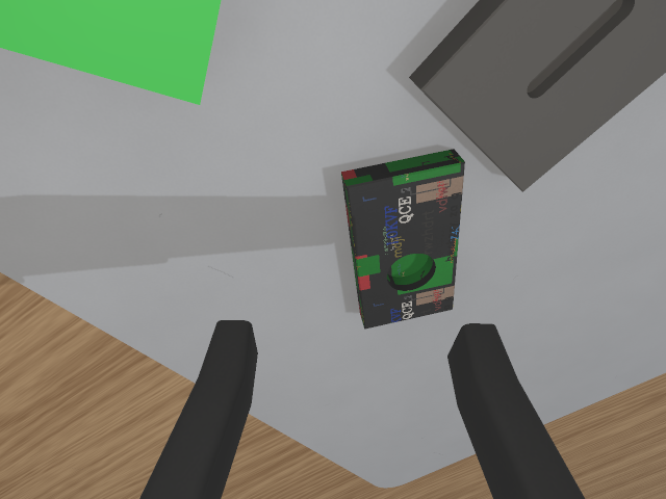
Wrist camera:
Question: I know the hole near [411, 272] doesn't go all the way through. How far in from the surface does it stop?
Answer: around 0.3in

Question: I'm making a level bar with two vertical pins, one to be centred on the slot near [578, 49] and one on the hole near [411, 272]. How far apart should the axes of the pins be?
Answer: around 3.4in

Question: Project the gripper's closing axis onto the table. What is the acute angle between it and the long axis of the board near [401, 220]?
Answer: around 81°

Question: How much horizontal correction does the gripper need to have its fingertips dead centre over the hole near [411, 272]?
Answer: around 1.3in

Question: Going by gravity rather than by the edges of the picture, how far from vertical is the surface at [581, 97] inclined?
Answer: around 90°

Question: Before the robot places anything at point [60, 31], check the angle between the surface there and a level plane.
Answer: around 0°

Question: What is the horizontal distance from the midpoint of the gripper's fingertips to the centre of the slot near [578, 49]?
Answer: around 3.7in

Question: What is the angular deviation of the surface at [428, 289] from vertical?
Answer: around 89°

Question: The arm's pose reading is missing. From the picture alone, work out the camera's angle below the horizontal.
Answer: around 49°

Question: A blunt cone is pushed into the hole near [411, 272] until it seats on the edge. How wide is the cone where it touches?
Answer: around 0.8in

